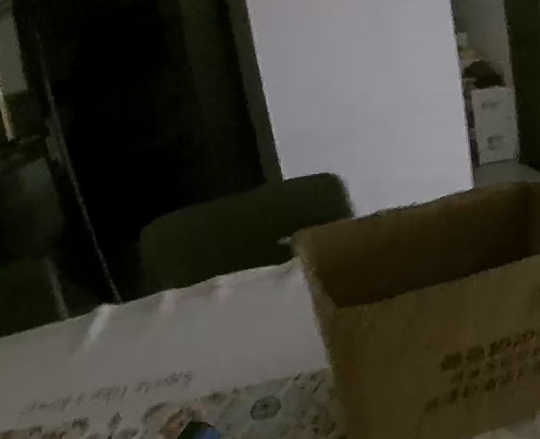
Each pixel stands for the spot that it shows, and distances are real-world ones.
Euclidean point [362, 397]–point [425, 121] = 1.28m
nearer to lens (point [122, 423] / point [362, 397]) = point [362, 397]
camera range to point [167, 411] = 0.48m
